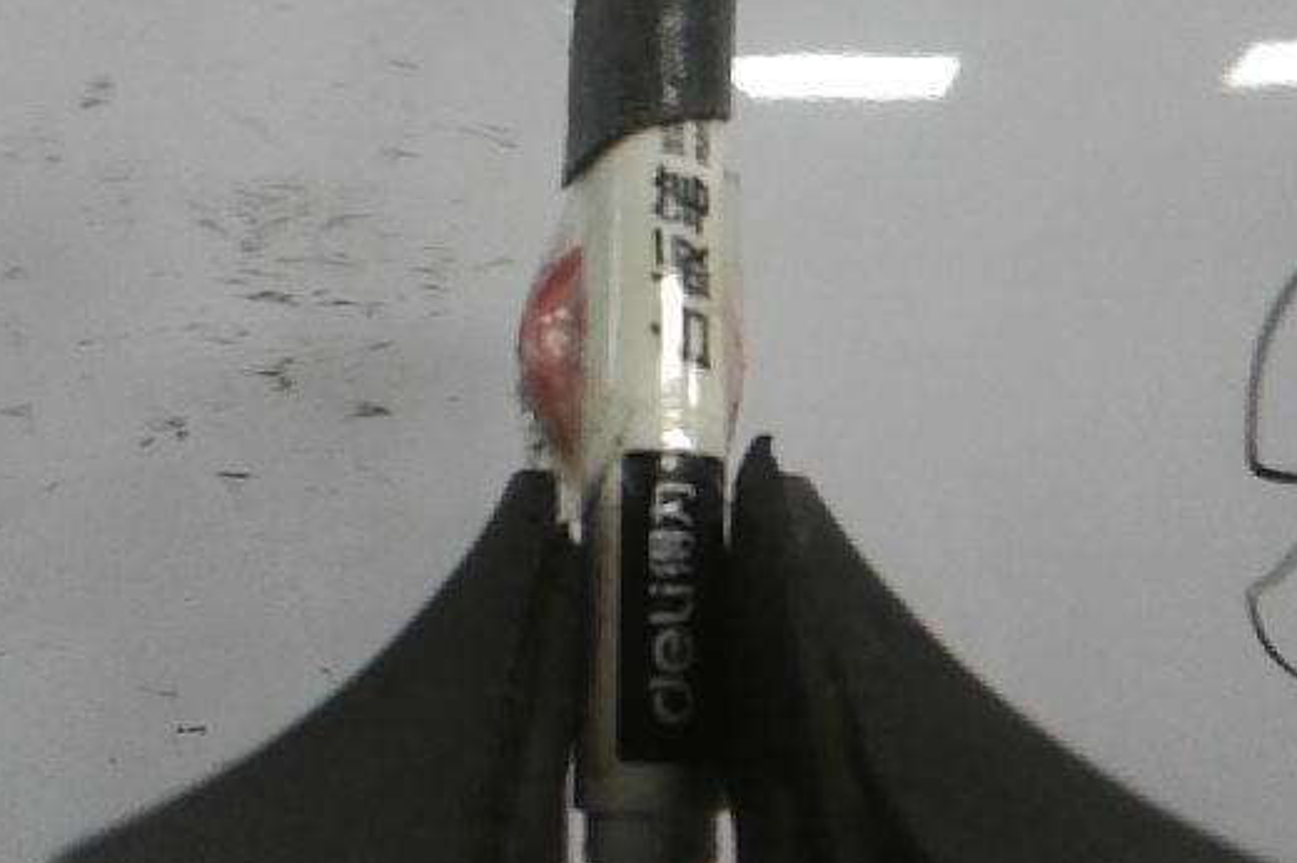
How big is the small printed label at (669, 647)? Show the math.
Actual size ~ 2.9 cm
Opposite edges: (667, 759), (673, 453)
Size in the image = sqrt((673 - 667)**2 + (759 - 453)**2) = 306 px
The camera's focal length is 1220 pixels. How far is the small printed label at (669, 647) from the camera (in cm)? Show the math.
Depth = focal length * actual size / size in the image = 1220 * 2.9 / 306 = 11.6 cm
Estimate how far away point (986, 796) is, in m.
0.069
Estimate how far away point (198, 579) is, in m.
0.252
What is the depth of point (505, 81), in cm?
25.1
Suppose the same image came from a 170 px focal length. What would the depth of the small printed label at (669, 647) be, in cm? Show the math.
Depth = focal length * actual size / size in the image = 170 * 2.9 / 306 = 1.6 cm
